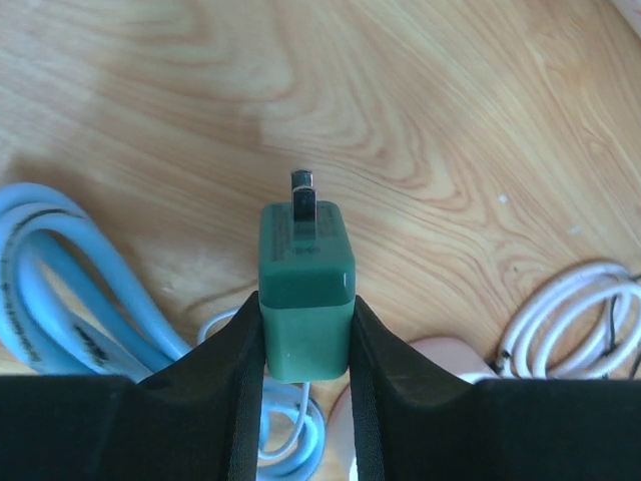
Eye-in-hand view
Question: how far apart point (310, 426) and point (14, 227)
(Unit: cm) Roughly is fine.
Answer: roughly 15 cm

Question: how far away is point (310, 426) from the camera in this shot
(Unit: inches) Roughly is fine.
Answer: roughly 8 in

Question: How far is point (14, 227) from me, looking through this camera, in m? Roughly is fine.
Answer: roughly 0.10 m

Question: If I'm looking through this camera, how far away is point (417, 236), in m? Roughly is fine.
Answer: roughly 0.19 m

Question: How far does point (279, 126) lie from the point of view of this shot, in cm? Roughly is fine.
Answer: roughly 15 cm

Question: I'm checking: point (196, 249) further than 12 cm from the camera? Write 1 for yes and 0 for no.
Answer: 1

